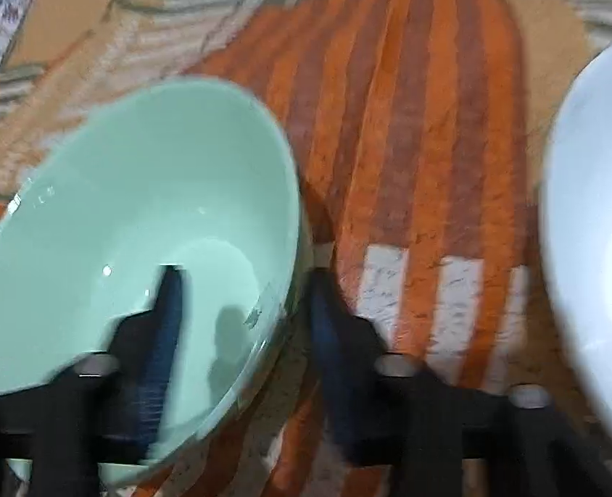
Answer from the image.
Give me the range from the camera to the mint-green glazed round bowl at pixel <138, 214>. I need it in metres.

0.173 m

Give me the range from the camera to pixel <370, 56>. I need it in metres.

0.172 m

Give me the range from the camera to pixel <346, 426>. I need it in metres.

0.077 m

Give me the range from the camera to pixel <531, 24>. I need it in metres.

0.163 m

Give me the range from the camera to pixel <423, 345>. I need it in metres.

0.131 m

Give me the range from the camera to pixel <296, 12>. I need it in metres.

0.237 m

